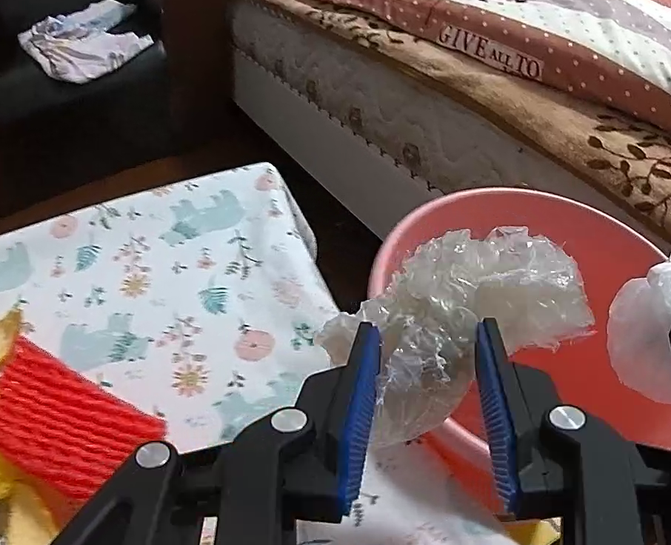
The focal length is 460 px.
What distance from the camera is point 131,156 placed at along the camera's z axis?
1.159m

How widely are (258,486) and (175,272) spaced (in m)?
0.253

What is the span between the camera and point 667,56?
1.350 feet

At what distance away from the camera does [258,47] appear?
103.3 centimetres

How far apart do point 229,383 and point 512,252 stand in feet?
0.565

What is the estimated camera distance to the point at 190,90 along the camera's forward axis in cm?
115.1

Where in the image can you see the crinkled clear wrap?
(470,289)

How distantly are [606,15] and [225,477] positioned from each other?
70.5cm

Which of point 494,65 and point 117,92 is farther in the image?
point 117,92

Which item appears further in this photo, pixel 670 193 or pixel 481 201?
pixel 670 193

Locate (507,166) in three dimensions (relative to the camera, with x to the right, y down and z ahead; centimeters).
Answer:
(22.6, -14.0, 56.2)

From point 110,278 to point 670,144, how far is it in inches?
23.44

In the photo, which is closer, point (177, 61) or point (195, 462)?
point (195, 462)

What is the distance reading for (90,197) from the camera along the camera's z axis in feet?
3.701

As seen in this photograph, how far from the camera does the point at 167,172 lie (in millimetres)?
1213

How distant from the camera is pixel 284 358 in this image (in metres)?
0.256

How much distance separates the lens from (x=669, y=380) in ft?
0.538

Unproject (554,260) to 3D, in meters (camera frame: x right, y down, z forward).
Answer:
(0.070, -0.003, 0.135)
